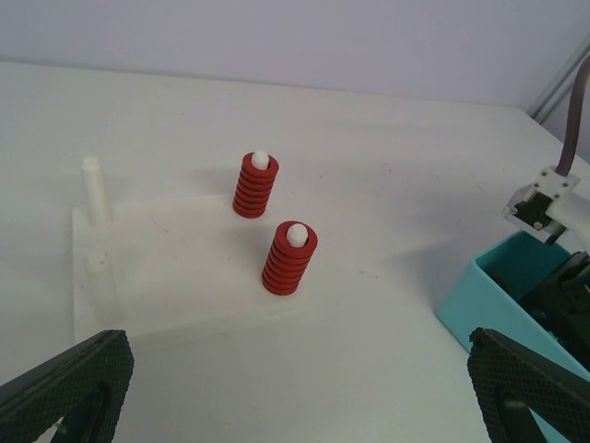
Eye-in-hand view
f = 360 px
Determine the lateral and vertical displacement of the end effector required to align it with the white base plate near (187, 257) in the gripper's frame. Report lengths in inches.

3 inches left, then 3 inches down.

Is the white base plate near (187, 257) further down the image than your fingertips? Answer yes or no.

No.

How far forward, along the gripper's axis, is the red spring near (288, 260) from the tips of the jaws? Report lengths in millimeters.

138 millimeters.

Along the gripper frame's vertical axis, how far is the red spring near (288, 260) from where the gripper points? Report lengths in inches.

2 inches down.

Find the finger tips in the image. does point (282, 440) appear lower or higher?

Lower.

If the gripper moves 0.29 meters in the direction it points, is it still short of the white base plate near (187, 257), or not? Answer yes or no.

No.

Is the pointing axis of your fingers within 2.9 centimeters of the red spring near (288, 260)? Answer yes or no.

No.

